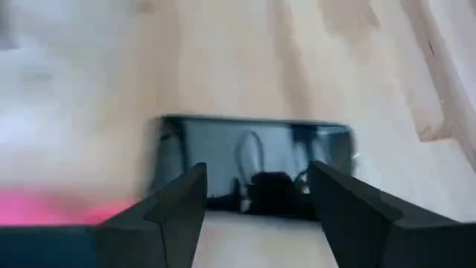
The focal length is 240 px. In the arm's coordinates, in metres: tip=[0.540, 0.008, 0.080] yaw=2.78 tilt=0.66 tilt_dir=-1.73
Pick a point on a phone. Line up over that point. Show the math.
Phone: at (253, 167)
Going straight down, the gripper lands at: (267, 186)
Error right in the image ≈ -0.010 m
Error up in the image ≈ 0.013 m
Image right, in the arm's axes = (cos(yaw), sin(yaw)) = (cos(2.78), sin(2.78)) = (-0.935, 0.354)
Image up, in the arm's axes = (-sin(yaw), cos(yaw)) = (-0.354, -0.935)
Move = error right × image right + error up × image up = -0.010 × (-0.935, 0.354) + 0.013 × (-0.354, -0.935) = (0.005, -0.016) m
Goal = tip + move = (0.540, 0.008) + (0.005, -0.016) = (0.545, -0.008) m
Length of the move = √(0.005² + (-0.016)²) = 0.017 m
Lined up before moving (within 0.02 m)? 0.017 < 0.02, so yes
